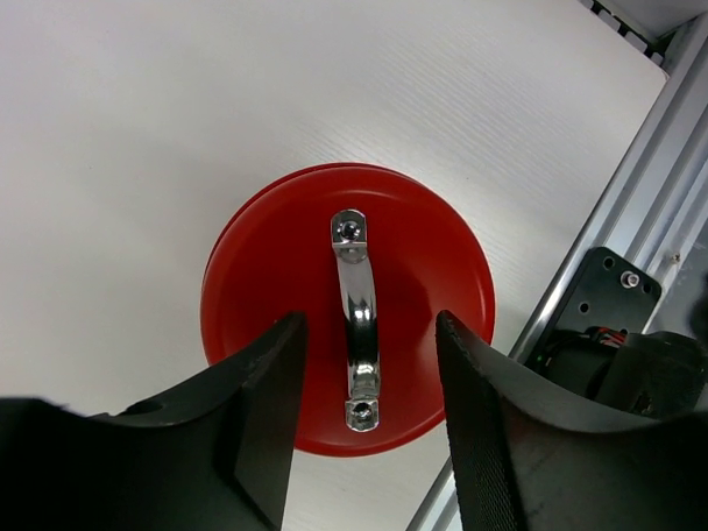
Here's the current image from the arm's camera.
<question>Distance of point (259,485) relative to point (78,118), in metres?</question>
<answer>0.286 m</answer>
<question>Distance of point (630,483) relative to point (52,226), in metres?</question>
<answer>0.332 m</answer>
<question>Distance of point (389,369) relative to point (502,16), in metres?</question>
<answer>0.297 m</answer>
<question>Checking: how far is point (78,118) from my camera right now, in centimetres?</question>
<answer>29.0 cm</answer>
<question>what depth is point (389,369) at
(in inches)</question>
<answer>6.4 in</answer>
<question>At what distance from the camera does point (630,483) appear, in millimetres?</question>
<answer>44 mm</answer>
